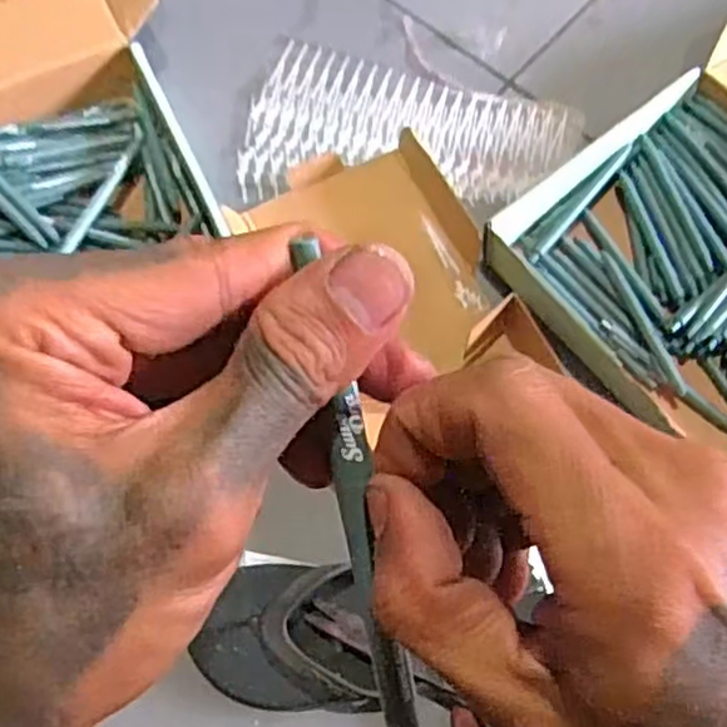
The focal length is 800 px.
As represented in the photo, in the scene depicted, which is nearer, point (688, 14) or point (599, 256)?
point (599, 256)

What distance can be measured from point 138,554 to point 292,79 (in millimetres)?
733

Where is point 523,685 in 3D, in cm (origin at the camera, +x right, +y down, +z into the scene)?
(3.5, 7.0, 16.1)

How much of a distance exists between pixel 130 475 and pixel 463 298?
0.576 m

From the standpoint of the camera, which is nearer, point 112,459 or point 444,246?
point 112,459

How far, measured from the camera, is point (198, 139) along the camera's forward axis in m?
0.795

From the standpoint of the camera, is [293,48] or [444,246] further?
[293,48]

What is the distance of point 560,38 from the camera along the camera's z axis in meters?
0.818

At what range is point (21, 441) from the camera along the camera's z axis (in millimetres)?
146

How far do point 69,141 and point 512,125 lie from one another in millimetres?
388

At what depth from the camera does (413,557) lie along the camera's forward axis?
0.171 m

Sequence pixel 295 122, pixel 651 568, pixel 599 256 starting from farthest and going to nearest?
pixel 295 122
pixel 599 256
pixel 651 568

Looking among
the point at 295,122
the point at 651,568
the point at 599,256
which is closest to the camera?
the point at 651,568

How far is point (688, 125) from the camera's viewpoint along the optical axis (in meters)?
0.715

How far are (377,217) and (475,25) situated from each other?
22.6cm

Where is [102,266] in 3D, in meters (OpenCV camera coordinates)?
(-0.046, -0.016, 0.159)

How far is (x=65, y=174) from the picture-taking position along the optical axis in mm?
766

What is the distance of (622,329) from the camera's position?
0.657m

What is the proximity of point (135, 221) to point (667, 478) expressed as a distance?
661 millimetres

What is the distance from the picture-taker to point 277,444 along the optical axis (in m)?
0.163

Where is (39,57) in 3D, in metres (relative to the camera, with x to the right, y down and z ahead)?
(-0.267, -0.248, 0.790)

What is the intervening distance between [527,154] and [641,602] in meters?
0.671

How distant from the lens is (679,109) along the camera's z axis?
0.720 metres
